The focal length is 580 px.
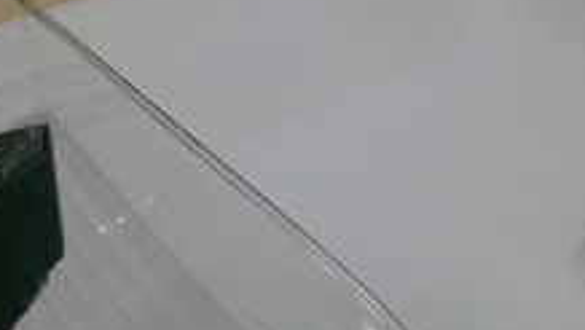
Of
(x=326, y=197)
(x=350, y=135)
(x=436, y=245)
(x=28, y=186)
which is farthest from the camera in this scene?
(x=350, y=135)

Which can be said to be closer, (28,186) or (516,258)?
(28,186)

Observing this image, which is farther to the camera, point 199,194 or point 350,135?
point 350,135

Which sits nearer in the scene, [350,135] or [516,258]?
[516,258]

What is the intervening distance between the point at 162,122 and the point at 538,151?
21.4cm

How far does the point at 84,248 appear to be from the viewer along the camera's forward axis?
0.860 ft

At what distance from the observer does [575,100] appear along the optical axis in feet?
1.167

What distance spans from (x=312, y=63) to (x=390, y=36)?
0.227 feet

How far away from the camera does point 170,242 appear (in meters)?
0.266

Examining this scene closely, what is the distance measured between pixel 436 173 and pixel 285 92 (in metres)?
0.106

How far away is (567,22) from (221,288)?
337 millimetres

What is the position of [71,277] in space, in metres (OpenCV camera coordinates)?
(-0.093, 0.047, 0.250)

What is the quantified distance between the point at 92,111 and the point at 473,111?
21.5 cm

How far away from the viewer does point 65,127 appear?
1.042ft

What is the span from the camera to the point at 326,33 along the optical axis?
0.412 meters

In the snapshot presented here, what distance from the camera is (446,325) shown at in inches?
9.41

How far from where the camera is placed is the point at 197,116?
33.6 cm

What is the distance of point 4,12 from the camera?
0.277 m

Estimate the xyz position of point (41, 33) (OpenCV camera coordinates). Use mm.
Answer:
(-117, -61, 267)

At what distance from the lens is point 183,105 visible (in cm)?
34.3

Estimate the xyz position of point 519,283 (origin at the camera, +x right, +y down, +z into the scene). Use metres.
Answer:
(0.097, 0.050, 0.255)

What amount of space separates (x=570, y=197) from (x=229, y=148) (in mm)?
176

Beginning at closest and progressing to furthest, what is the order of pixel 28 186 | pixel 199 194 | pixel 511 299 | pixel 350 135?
pixel 28 186, pixel 199 194, pixel 511 299, pixel 350 135
